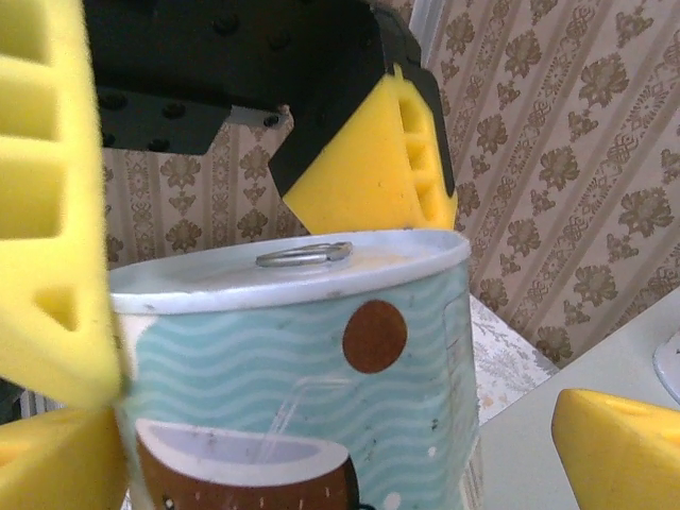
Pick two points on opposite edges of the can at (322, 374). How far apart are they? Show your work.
Actual span ≈ 5.4 cm
Edge pixels: (125, 385), (472, 367)
Span in pixels = √((472 - 125)² + (385 - 367)²) = 347 px
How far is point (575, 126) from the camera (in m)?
0.63
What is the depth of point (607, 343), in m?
0.24
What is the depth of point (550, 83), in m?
0.65
